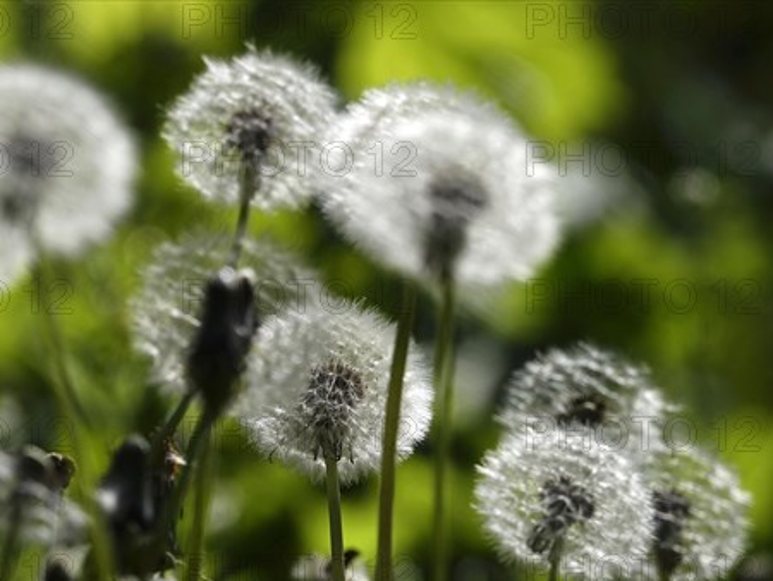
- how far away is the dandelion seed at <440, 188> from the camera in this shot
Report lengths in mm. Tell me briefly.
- The z-distance from the camera to the dandelion seed at <440, 188> is 508 mm.
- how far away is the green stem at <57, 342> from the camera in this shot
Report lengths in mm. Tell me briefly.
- The z-distance from the camera to the green stem at <57, 342> is 463 mm.
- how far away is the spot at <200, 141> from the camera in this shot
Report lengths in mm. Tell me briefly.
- The z-distance from the camera to the spot at <200, 141> is 569 mm.
